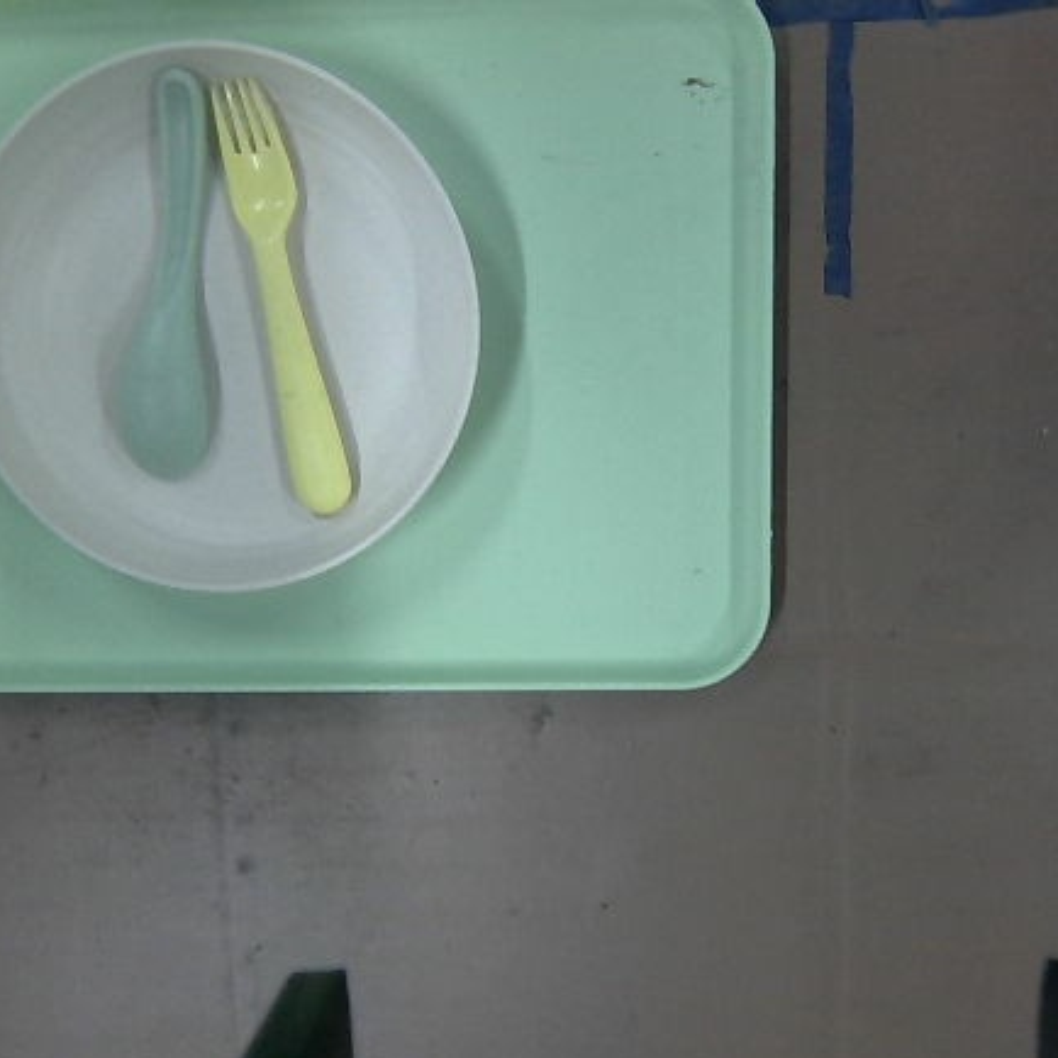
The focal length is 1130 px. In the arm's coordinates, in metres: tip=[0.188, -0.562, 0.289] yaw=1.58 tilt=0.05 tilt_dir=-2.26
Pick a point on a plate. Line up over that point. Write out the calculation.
Plate: at (403, 291)
Spot straight below the gripper: (669, 686)
Offset right in the image ≈ -0.097 m
Offset up in the image ≈ 0.153 m
Image right, in the arm's axes = (cos(yaw), sin(yaw)) = (cos(1.58), sin(1.58)) = (-0.009, 1.000)
Image up, in the arm's axes = (-sin(yaw), cos(yaw)) = (-1.000, -0.009)
Move = offset right * image right + offset up * image up = -0.097 * (-0.009, 1.000) + 0.153 * (-1.000, -0.009) = (-0.152, -0.098) m
Target = tip + move = (0.188, -0.562) + (-0.152, -0.098) = (0.036, -0.660) m
Length of the move = sqrt((-0.152)^2 + (-0.098)^2) = 0.181 m
Already lined up (within 0.02 m)? 0.181 >= 0.02, so no
